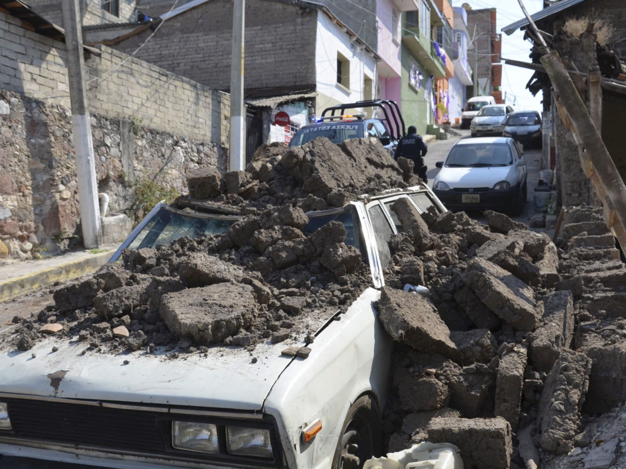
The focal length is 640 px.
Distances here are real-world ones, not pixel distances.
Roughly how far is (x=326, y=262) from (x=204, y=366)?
118 cm

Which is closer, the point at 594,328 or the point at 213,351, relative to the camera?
the point at 213,351

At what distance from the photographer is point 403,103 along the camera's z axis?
105 feet

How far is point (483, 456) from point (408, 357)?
0.70 metres

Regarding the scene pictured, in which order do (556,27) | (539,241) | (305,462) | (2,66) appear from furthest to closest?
1. (556,27)
2. (2,66)
3. (539,241)
4. (305,462)

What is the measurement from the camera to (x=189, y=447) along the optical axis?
8.21ft

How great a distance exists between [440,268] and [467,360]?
0.91m

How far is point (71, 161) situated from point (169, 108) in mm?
3519

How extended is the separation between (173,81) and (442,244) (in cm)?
1019

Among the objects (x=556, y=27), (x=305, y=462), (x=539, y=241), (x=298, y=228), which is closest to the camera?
(x=305, y=462)

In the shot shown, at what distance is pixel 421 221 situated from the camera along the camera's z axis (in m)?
4.74

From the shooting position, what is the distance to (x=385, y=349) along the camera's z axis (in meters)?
3.43

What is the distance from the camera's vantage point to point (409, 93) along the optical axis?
33.3 meters

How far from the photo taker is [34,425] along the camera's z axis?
2.74m

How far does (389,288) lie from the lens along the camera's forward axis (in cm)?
351

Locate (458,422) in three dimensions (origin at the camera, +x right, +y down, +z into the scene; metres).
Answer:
(0.69, 0.90, 3.06)

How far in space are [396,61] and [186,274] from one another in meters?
29.0

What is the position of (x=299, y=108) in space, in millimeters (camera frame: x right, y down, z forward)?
(-409, -3777, 19154)

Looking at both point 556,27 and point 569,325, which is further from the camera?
point 556,27

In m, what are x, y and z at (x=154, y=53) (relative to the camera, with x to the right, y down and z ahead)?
(-5.33, -6.08, 21.57)

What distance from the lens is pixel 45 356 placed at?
2920 mm

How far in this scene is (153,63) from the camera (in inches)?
853

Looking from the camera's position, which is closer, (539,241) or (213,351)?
(213,351)
